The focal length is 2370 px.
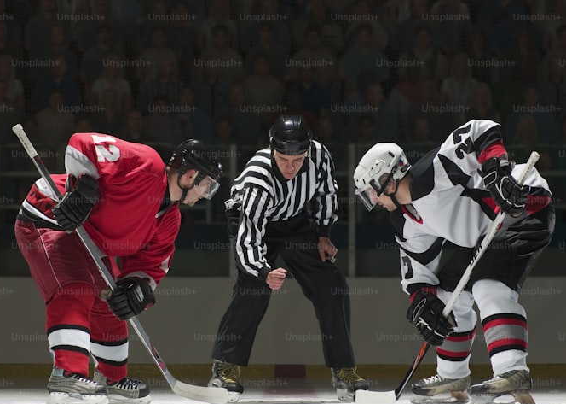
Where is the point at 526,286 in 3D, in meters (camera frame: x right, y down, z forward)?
(1.33, 0.46, 12.99)

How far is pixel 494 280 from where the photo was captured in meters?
8.84

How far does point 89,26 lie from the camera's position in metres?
15.6

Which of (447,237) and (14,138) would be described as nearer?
(447,237)

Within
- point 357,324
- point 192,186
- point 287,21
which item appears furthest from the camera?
point 287,21

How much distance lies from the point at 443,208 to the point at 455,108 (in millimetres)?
5086

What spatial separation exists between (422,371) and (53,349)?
4566 millimetres

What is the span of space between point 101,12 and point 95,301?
656cm

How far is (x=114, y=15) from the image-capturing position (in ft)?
51.9

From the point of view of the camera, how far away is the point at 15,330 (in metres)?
12.9

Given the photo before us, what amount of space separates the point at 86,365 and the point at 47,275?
38cm

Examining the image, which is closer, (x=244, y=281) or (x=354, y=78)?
(x=244, y=281)

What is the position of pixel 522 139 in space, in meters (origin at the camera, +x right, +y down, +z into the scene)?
(1.40, -0.36, 13.82)

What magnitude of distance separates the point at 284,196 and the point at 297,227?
1.03 ft

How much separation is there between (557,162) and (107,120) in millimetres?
2743

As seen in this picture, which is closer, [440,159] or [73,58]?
[440,159]

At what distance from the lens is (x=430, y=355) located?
13.3m

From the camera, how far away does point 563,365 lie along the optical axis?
42.5ft

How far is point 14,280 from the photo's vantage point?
42.4 feet

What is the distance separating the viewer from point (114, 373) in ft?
31.1

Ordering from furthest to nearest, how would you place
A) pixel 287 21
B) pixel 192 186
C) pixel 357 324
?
pixel 287 21 > pixel 357 324 > pixel 192 186

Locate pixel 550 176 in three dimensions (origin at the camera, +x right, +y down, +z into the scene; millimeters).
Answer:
(1476, -141, 13097)

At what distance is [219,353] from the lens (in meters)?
9.84
